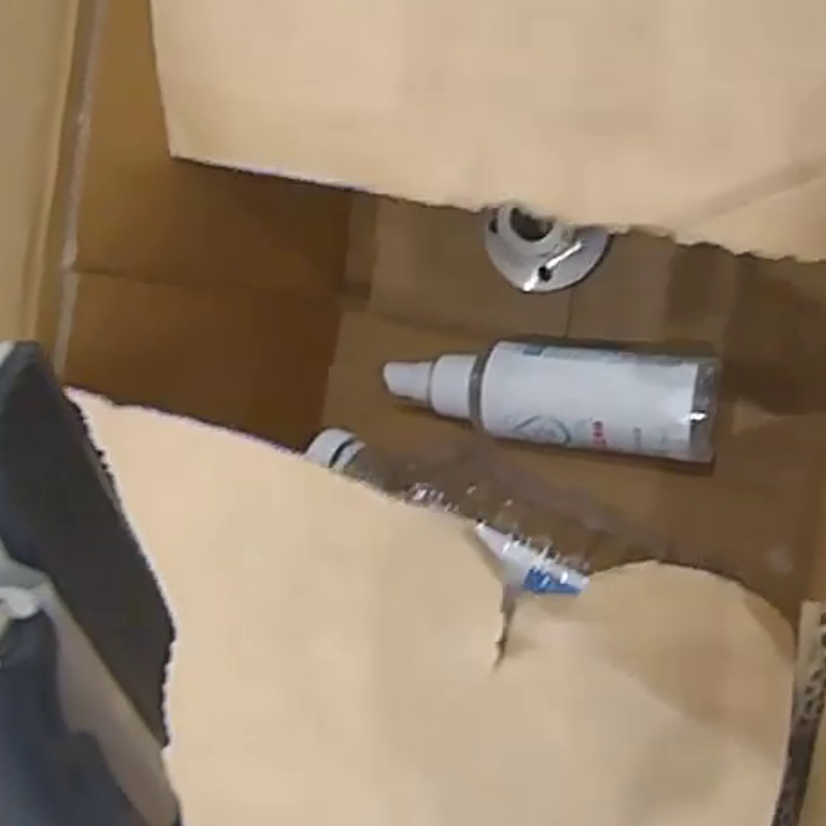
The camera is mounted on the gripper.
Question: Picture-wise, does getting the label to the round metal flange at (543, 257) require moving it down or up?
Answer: Up.

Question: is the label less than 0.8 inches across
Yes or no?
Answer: No.

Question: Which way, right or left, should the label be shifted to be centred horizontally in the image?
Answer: Left.

